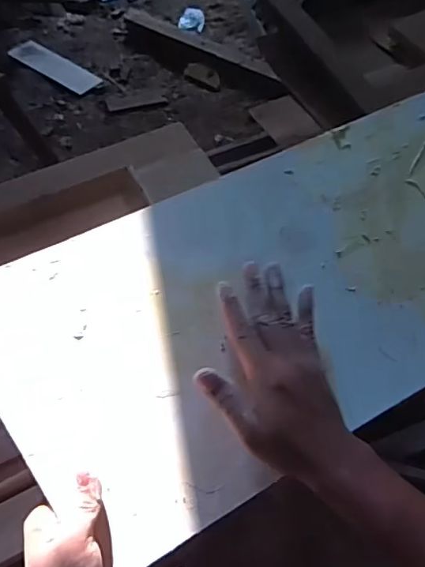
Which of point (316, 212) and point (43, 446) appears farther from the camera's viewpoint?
point (316, 212)

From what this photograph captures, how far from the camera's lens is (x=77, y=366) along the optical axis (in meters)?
0.412

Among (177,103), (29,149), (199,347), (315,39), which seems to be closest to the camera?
(199,347)

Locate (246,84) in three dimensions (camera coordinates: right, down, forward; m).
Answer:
(0.179, -1.003, 2.614)

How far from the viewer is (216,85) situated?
8.826 feet

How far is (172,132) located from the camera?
124.5 cm

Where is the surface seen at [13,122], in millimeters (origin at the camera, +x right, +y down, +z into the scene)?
(-862, -687, 2264)

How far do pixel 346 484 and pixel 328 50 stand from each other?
1171mm

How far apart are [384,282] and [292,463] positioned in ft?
0.733

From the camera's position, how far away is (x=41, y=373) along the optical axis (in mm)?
401

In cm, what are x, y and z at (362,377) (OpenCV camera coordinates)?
(15.4, 9.8, 48.4)

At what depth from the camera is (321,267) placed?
48.4 cm

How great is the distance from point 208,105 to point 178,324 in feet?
7.899

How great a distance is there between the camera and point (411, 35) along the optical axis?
1355 mm

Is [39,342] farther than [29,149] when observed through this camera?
No

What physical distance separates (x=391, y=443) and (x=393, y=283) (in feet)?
3.640

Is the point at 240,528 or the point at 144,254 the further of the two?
the point at 240,528

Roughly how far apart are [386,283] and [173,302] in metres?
0.228

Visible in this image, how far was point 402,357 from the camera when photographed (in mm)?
502

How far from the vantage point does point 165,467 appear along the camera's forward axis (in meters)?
0.427

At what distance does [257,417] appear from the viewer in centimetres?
38.5

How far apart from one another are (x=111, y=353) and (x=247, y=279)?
13.5 centimetres

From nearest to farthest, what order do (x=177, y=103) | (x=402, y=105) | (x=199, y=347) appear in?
(x=199, y=347) < (x=402, y=105) < (x=177, y=103)
